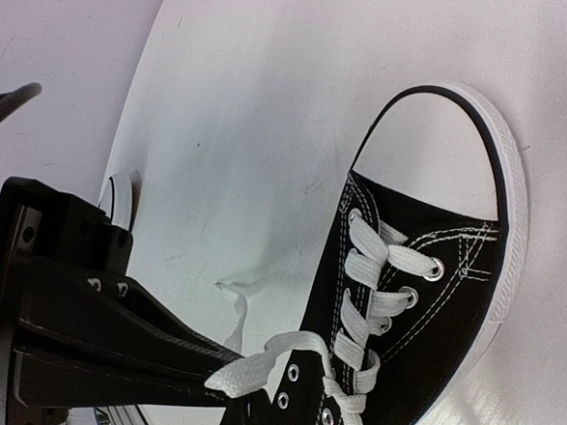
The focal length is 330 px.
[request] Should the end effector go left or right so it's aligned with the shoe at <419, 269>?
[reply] right
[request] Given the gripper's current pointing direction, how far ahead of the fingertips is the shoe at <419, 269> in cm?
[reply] 3.3 centimeters
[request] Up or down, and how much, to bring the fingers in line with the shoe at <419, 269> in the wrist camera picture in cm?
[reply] 2.5 centimeters up
